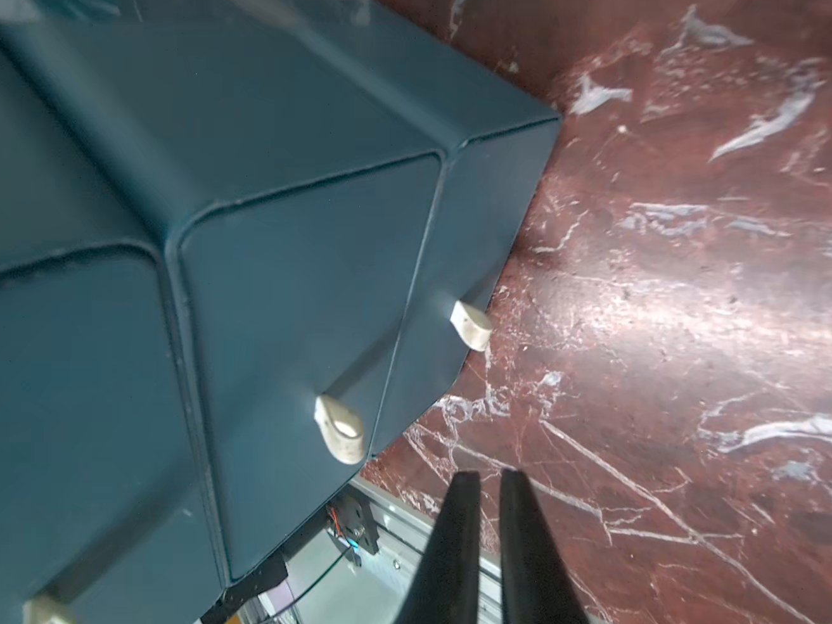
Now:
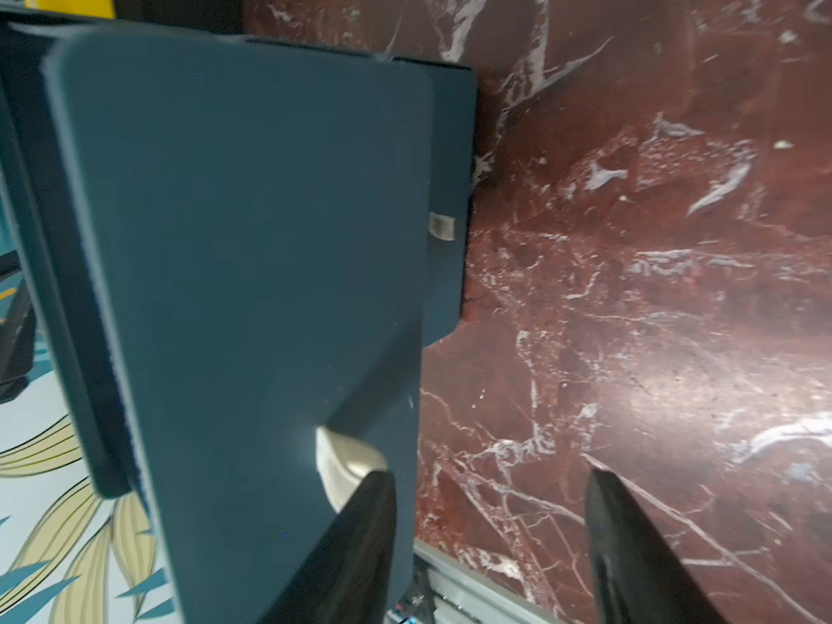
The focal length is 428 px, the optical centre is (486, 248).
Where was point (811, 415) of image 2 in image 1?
[826, 415]
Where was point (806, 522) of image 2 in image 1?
[792, 519]
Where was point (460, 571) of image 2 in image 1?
[402, 509]
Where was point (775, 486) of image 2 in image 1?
[763, 480]
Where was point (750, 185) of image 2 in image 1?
[809, 125]
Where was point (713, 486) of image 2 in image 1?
[690, 470]
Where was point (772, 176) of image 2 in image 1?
out of view
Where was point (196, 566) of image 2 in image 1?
moved
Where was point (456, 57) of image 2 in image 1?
out of view
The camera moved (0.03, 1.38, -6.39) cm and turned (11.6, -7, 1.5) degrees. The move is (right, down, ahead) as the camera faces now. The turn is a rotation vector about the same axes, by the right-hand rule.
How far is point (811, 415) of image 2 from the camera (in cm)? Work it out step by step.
Same point in image 1: (826, 415)
Lens distortion: small, but non-square pixels can throw off triangulation
Depth ≈ 19.3 cm
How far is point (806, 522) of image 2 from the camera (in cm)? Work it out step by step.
Same point in image 1: (792, 519)
Lens distortion: small, but non-square pixels can throw off triangulation
Depth ≈ 20.3 cm
